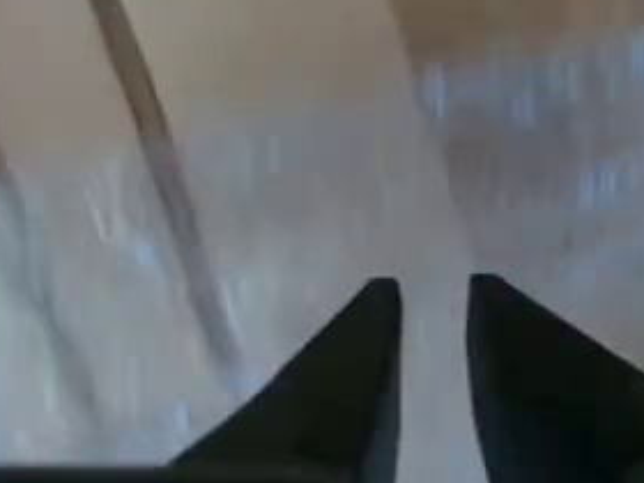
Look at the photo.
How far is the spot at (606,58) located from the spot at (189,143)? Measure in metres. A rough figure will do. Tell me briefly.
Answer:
Somewhere around 0.07 m.
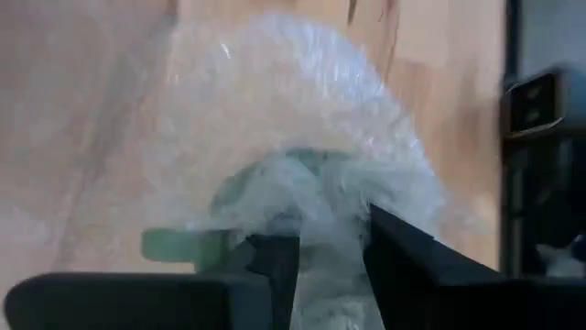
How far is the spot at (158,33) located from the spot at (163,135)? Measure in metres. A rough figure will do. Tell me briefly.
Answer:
Somewhere around 0.08 m.
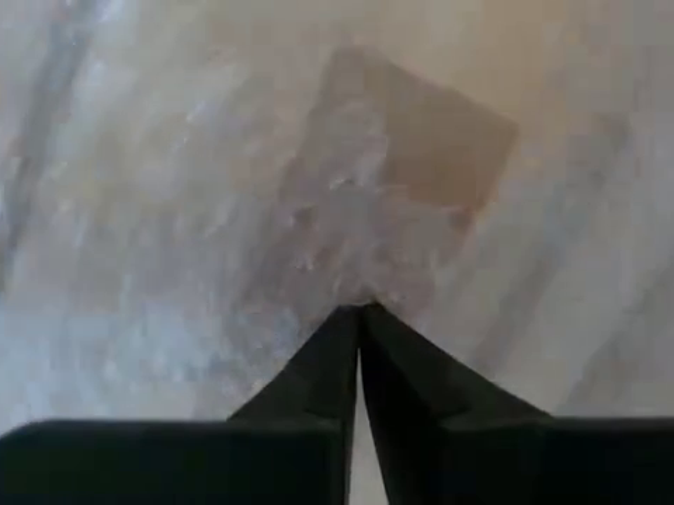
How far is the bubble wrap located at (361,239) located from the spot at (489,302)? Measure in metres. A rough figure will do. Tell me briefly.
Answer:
Somewhere around 0.03 m.
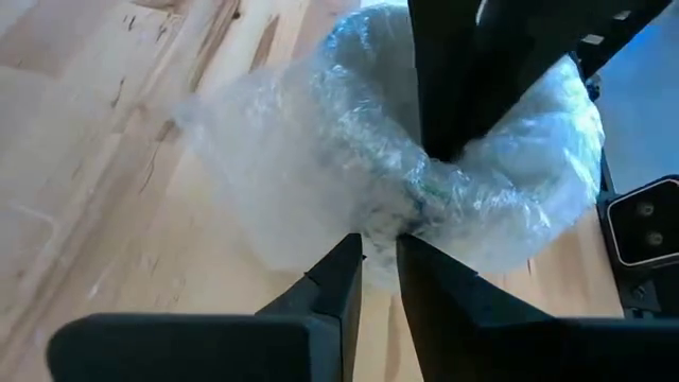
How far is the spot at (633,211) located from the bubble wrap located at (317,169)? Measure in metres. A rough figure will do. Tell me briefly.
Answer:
Somewhere around 0.20 m.
